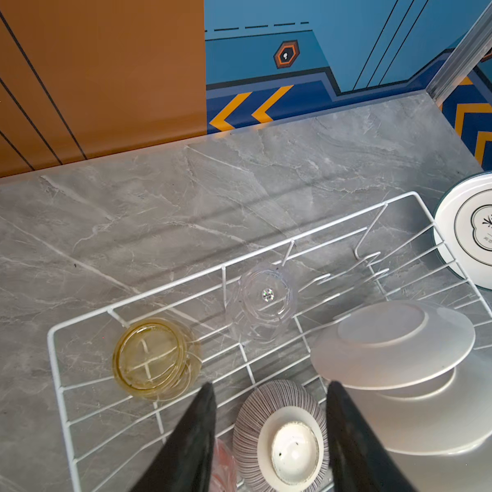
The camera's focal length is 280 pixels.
- Seen from the camera, does the plain-backed plate at 398,342 have to move closer or farther to get over to the dish rack at 360,260?
A: closer B: farther
- B
- On screen, must the dish rack at 360,260 move down or up to reach the plain-backed plate at 398,342?
A: up B: down
- B
- Can you say whether moving the gripper left would take it away from the dish rack at 360,260?
A: Yes B: No
- A
- Tell me: right or left, which direction moves the gripper away from the plain-backed plate at 398,342?
A: left B: right
- A
